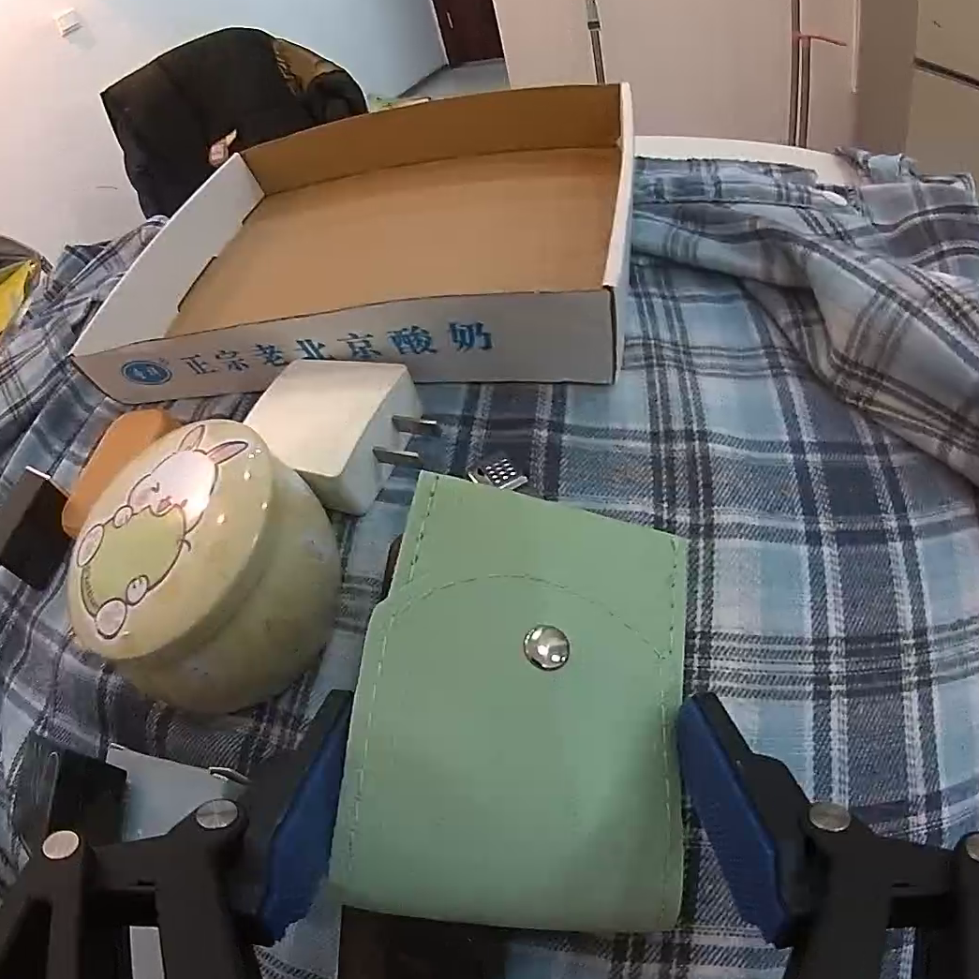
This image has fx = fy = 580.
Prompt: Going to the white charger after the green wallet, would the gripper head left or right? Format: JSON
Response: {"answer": "left"}

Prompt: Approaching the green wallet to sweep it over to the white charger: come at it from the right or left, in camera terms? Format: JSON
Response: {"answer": "right"}

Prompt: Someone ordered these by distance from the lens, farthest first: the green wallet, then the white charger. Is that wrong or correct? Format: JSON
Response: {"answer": "wrong"}

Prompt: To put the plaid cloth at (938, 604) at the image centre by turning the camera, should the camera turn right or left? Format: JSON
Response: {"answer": "right"}

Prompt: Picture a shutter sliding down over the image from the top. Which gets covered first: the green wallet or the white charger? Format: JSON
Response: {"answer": "the white charger"}

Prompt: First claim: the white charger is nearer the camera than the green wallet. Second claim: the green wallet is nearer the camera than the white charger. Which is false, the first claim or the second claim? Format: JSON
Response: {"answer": "the first claim"}

